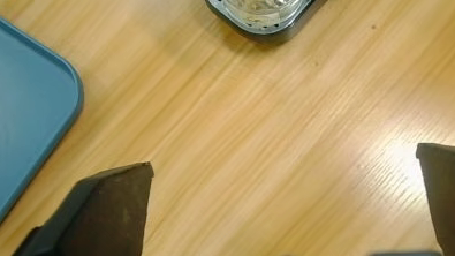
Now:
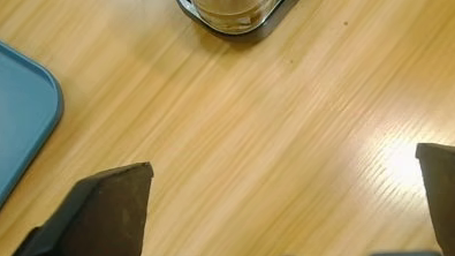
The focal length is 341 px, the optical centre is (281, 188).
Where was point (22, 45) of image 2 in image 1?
[42, 35]
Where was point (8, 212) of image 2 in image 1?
[24, 205]
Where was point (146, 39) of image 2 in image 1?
[169, 34]
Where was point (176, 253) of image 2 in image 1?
[194, 253]
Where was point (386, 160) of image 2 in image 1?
[409, 169]
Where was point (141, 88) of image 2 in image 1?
[162, 84]
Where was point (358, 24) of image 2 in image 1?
[386, 29]
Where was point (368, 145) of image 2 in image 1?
[391, 153]
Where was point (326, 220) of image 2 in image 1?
[346, 227]
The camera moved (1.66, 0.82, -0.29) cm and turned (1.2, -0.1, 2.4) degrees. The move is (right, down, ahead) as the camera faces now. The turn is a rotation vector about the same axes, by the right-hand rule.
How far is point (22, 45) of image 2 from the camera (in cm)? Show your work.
Same point in image 1: (42, 35)
Lens distortion: small
With the camera's turn undone = (42, 35) rotated by (-1.2, 0.1, -2.4) degrees = (39, 54)
Shift in x = 39 − 22 = 17 px
Pixels from centre = 39 − 281 = -242 px
Depth = (focal length × move right − pixels from centre × move ahead) ÷ shift = (341 × 1.66 − (-242) × (-0.29)) ÷ 17 = (566.06 − 70.18) ÷ 17 = 495.88 ÷ 17 = 29.2 cm
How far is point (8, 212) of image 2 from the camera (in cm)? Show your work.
Same point in image 1: (24, 205)
Lens distortion: small
With the camera's turn undone = (24, 205) rotated by (-1.2, 0.1, -2.4) degrees = (26, 223)
Shift in x = 26 − 8 = 18 px
Pixels from centre = 26 − 281 = -255 px
Depth = (focal length × move right − pixels from centre × move ahead) ÷ shift = (341 × 1.66 − (-255) × (-0.29)) ÷ 18 = (566.06 − 73.95) ÷ 18 = 492.11 ÷ 18 = 27.3 cm
